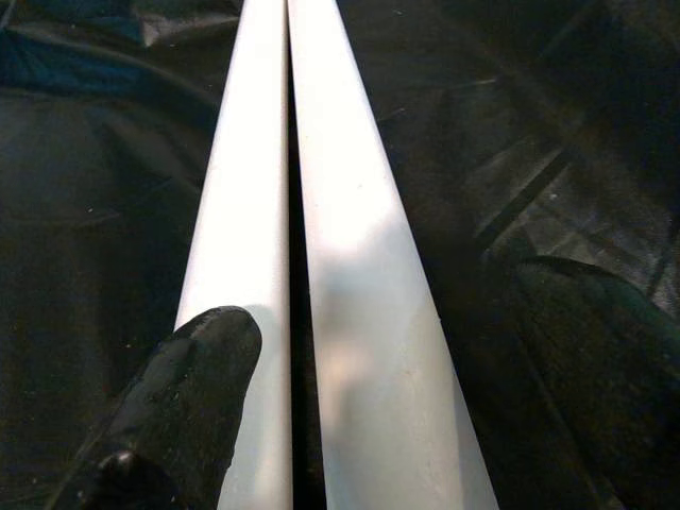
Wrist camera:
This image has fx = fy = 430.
The extra depth of pixel <449, 296> over pixel <163, 407> is 86 mm.
The image puts pixel <499, 202> at a depth of 168 mm.
Comparing how far pixel <528, 274> and pixel <312, 274> are from the camera, the nearer is pixel <528, 274>.
Pixel <109, 164> sits 213 mm from the camera.
Measured from the camera, pixel <337, 383> is 115 mm away.
The distance separating pixel <312, 274> and pixel <109, 164> is roughly 138 mm.
